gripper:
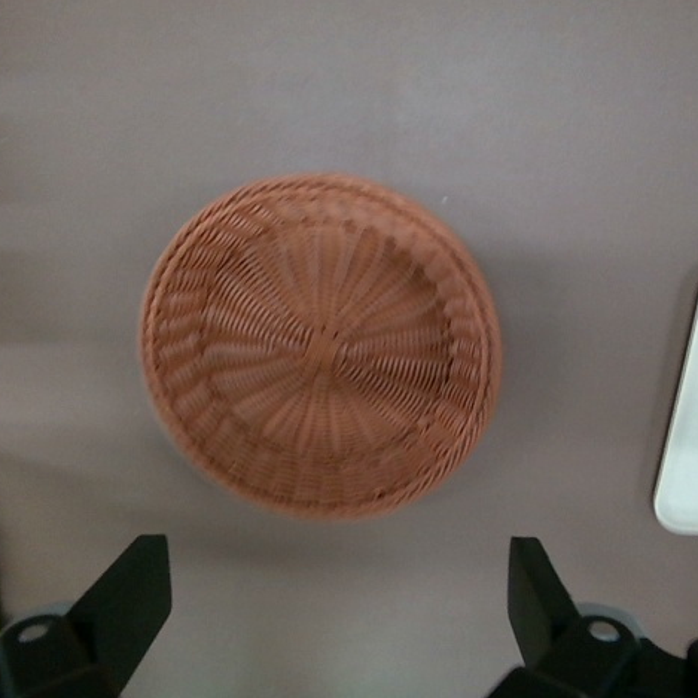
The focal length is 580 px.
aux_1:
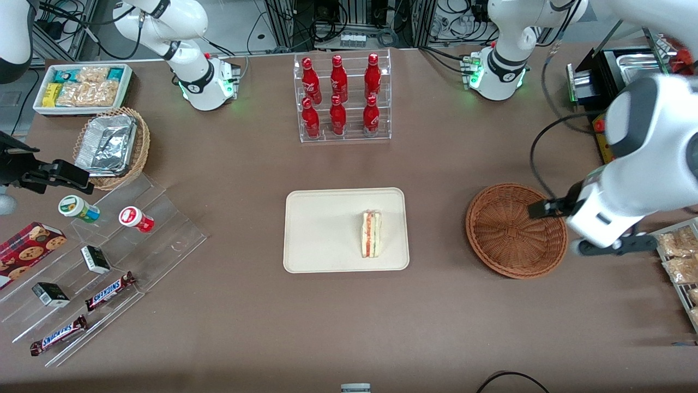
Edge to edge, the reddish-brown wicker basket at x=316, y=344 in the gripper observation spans 0.291 meters.
